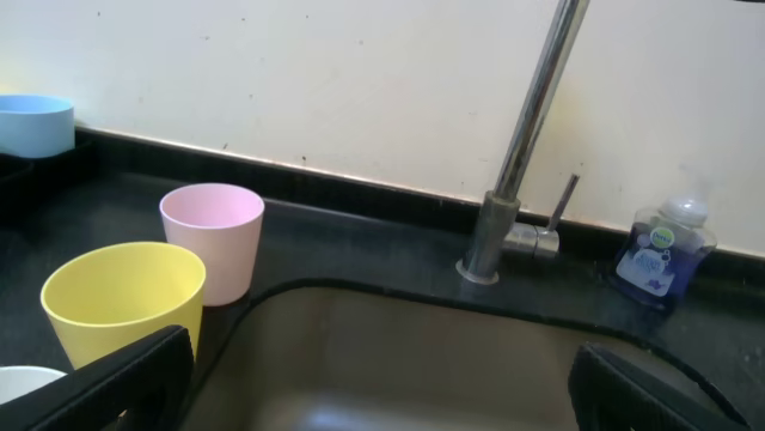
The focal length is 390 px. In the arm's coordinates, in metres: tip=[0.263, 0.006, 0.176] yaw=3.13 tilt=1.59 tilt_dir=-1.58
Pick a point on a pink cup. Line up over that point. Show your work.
Pink cup: at (210, 211)
Where the gripper would land: below the picture
Offset right in the picture ≈ -0.136 m
Offset up in the picture ≈ 0.223 m
Picture right, in the arm's axes = (cos(yaw), sin(yaw)) = (cos(3.13), sin(3.13)) = (-1.000, 0.012)
Picture up, in the arm's axes = (-sin(yaw), cos(yaw)) = (-0.012, -1.000)
Move = offset right × picture right + offset up × picture up = -0.136 × (-1.000, 0.012) + 0.223 × (-0.012, -1.000) = (0.133, -0.225) m
Target = tip + move = (0.263, 0.006) + (0.133, -0.225) = (0.396, -0.219) m
Length of the move = √(0.133² + (-0.225)²) = 0.261 m
Already lined up (within 0.02 m)? 0.261 ≥ 0.02, so no
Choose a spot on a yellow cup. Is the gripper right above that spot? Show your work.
Yellow cup: at (123, 291)
Where the gripper would land: below the picture
Offset right in the picture ≈ -0.155 m
Offset up in the picture ≈ 0.128 m
Picture right, in the arm's axes = (cos(yaw), sin(yaw)) = (cos(3.13), sin(3.13)) = (-1.000, 0.012)
Picture up, in the arm's axes = (-sin(yaw), cos(yaw)) = (-0.012, -1.000)
Move = offset right × picture right + offset up × picture up = -0.155 × (-1.000, 0.012) + 0.128 × (-0.012, -1.000) = (0.153, -0.130) m
Target = tip + move = (0.263, 0.006) + (0.153, -0.130) = (0.416, -0.124) m
Length of the move = √(0.153² + (-0.130)²) = 0.201 m
Lined up (within 0.02 m)? 0.201 ≥ 0.02, so no
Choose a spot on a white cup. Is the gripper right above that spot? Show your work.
White cup: at (22, 378)
Where the gripper would land: below the picture
Offset right in the picture ≈ -0.198 m
Offset up in the picture ≈ 0.088 m
Picture right, in the arm's axes = (cos(yaw), sin(yaw)) = (cos(3.13), sin(3.13)) = (-1.000, 0.012)
Picture up, in the arm's axes = (-sin(yaw), cos(yaw)) = (-0.012, -1.000)
Move = offset right × picture right + offset up × picture up = -0.198 × (-1.000, 0.012) + 0.088 × (-0.012, -1.000) = (0.197, -0.090) m
Target = tip + move = (0.263, 0.006) + (0.197, -0.090) = (0.460, -0.084) m
Length of the move = √(0.197² + (-0.090)²) = 0.217 m
Lined up (within 0.02 m)? 0.217 ≥ 0.02, so no
